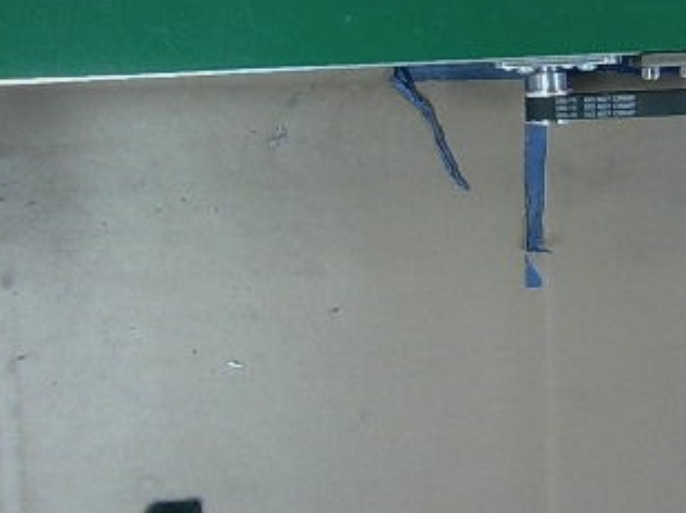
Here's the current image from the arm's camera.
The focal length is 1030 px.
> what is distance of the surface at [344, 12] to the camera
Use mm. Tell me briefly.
The surface at [344, 12] appears at a camera distance of 389 millimetres.
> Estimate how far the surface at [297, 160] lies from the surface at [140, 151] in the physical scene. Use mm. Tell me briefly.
The real-world distance between the surface at [140, 151] and the surface at [297, 160] is approximately 71 millimetres.
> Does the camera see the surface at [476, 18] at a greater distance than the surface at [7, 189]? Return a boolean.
false
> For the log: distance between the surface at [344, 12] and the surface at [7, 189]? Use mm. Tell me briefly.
The 3D distance between the surface at [344, 12] and the surface at [7, 189] comes to 190 millimetres.
